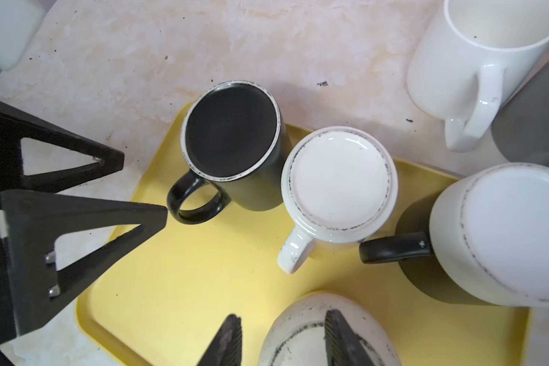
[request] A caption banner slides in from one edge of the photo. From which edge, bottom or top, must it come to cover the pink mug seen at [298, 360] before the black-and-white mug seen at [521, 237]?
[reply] Bottom
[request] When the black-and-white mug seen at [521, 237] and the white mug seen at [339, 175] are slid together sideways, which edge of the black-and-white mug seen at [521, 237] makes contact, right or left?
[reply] Left
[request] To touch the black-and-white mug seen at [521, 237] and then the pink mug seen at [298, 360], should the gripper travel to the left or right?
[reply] Left
